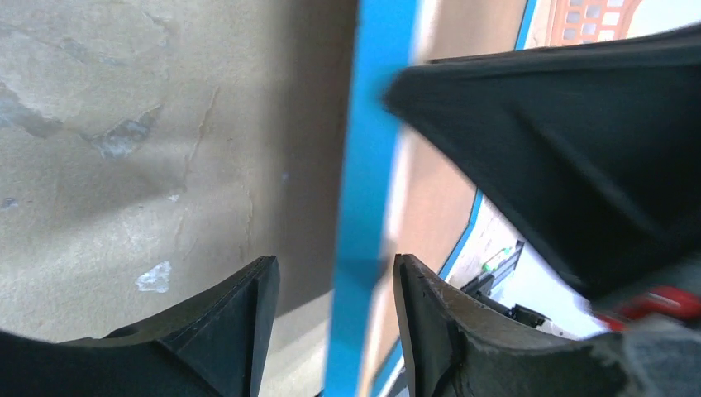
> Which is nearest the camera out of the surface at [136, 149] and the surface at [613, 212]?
The surface at [613, 212]
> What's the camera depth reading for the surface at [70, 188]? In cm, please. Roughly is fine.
13 cm
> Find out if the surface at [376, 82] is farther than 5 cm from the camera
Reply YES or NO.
YES
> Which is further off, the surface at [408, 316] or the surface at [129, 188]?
The surface at [129, 188]
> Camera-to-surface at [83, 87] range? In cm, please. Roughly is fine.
12 cm
